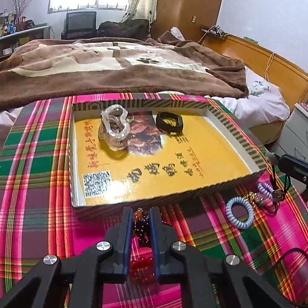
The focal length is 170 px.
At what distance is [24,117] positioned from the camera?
305mm

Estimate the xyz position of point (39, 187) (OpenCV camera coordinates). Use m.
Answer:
(-0.160, 0.044, 0.201)

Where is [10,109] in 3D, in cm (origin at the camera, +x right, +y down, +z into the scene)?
(-41.2, -14.2, 36.8)

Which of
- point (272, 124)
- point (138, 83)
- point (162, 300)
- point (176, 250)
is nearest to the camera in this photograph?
point (176, 250)

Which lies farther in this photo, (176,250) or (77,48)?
(77,48)

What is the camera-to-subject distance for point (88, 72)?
0.647 metres

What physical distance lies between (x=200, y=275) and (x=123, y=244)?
3.9cm

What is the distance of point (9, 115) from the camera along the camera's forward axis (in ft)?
1.160

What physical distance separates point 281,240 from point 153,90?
58.8cm

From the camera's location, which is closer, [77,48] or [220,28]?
[77,48]

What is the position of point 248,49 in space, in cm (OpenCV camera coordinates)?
(96.8, -107.0, 135.0)

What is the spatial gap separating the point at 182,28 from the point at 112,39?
0.863 m

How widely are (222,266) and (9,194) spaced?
26.2cm

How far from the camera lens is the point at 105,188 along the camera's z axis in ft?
0.733

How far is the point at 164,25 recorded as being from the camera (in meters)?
1.868

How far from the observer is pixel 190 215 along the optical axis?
0.222 meters

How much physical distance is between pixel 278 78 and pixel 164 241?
166.8 centimetres

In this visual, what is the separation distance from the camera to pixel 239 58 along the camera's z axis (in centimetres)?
146.1

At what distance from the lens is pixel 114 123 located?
283 millimetres

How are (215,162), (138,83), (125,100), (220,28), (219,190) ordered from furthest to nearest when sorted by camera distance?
(220,28) > (138,83) > (125,100) > (215,162) > (219,190)

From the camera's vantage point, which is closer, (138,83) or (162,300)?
(162,300)

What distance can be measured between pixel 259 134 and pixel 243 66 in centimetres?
64.2

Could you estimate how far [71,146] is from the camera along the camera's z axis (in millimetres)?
244
